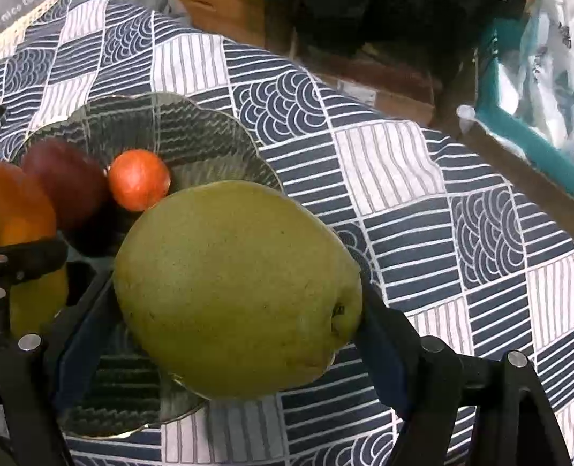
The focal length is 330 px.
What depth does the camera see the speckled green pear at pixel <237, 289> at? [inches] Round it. ~3in.
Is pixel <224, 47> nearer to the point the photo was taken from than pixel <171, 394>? Nope.
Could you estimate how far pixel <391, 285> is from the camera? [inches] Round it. ~8in.
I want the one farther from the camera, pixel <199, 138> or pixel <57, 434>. Pixel <199, 138>.
